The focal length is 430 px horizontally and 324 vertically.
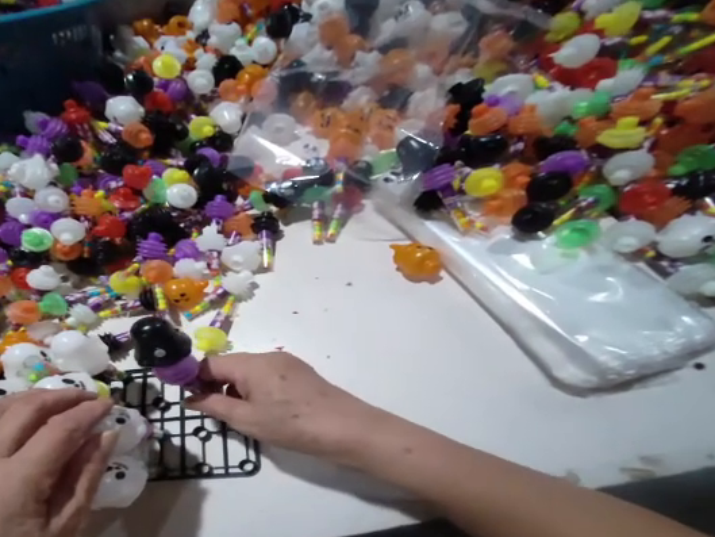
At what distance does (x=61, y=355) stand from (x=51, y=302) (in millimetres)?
155

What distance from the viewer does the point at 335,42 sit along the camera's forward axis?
0.579 m

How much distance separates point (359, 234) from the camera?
473 mm

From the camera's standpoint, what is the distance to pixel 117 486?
19.9cm

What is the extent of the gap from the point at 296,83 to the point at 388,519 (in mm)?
612

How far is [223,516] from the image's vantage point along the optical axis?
0.902 ft

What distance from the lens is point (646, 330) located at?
0.385 meters

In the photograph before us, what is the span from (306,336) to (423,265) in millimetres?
133

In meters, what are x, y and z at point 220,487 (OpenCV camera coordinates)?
(-0.101, 0.227, 0.290)

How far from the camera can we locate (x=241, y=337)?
38.3cm

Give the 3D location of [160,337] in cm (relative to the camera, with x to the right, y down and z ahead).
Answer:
(-11.5, 5.3, 23.1)

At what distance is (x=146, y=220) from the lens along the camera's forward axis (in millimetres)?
423

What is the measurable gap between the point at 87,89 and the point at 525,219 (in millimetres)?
476

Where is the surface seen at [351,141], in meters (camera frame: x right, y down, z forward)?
(-0.013, -0.172, 0.499)

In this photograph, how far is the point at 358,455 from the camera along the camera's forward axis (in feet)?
0.745

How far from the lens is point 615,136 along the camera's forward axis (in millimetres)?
465

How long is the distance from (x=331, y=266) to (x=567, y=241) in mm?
195

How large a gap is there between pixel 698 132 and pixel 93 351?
0.549 meters
